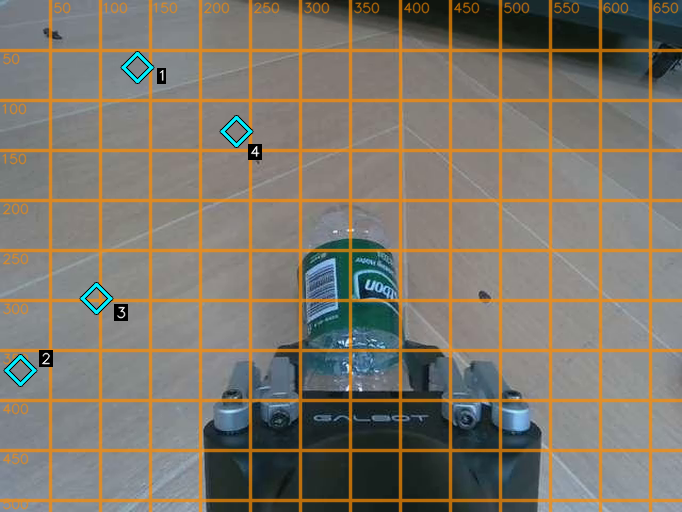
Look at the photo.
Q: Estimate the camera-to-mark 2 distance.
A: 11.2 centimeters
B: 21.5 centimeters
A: B
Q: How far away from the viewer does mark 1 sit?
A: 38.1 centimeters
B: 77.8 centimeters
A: A
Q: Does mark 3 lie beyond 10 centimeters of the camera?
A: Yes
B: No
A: A
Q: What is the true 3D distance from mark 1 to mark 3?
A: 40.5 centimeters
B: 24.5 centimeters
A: B
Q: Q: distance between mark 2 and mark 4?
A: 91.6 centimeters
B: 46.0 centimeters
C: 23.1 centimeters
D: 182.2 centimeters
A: C
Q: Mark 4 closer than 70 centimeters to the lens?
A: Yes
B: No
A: A
